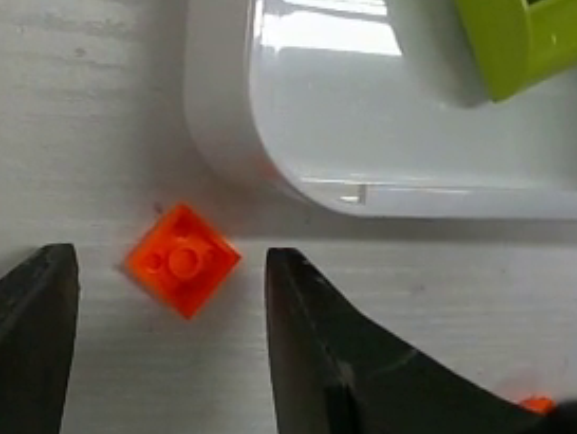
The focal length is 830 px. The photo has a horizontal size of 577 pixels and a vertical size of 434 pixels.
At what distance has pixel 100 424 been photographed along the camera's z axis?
0.508 feet

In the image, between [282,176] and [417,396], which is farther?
[282,176]

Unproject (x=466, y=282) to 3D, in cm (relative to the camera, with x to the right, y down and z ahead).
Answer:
(3.7, 1.4, 18.0)

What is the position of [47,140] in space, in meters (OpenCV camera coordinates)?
(-0.044, -0.014, 0.147)

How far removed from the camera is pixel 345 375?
0.090 meters

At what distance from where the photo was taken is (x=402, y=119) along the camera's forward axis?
0.170m

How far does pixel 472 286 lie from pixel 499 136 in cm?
3.2

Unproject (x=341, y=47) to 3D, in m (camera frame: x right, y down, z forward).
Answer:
(0.010, -0.033, 0.164)

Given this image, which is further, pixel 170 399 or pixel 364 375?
pixel 170 399

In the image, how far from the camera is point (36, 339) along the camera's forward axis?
11.3cm

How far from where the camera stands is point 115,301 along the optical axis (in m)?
0.154

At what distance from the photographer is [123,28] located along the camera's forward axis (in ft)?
0.493

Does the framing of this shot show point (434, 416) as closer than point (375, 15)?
Yes

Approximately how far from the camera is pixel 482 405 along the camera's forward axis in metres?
0.082

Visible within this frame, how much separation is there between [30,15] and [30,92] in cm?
1.4

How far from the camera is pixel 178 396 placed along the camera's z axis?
16.0cm

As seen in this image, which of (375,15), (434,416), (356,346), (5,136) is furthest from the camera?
(375,15)

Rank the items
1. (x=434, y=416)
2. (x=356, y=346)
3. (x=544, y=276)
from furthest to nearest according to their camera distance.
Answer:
1. (x=544, y=276)
2. (x=356, y=346)
3. (x=434, y=416)

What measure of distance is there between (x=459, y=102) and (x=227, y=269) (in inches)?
2.35

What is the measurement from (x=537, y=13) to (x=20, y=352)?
0.110 metres

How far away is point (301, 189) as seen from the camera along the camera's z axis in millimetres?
119

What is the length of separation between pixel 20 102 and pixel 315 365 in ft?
0.268

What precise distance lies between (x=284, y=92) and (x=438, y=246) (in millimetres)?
47
